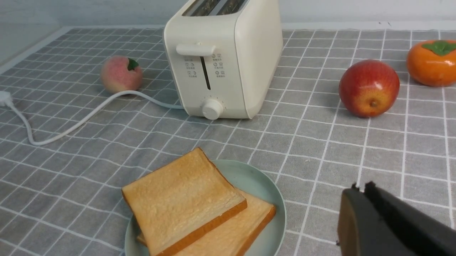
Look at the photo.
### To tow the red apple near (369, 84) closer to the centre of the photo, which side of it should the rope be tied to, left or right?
left

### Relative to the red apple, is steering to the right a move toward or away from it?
toward

